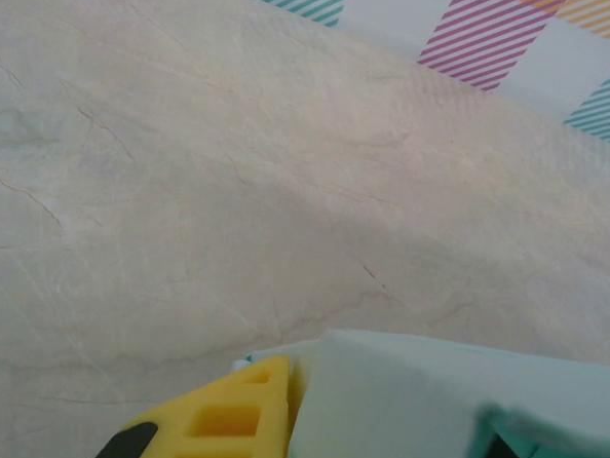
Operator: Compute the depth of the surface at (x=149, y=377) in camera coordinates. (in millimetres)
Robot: About 166 mm.
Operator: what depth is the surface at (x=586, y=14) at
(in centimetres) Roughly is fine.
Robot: About 35 cm.
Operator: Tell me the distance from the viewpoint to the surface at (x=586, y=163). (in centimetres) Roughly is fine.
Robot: About 38 cm.
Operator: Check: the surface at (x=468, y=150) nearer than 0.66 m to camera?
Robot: Yes.
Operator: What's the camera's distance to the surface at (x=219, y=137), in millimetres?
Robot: About 255 mm.
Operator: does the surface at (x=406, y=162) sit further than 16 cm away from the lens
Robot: Yes.
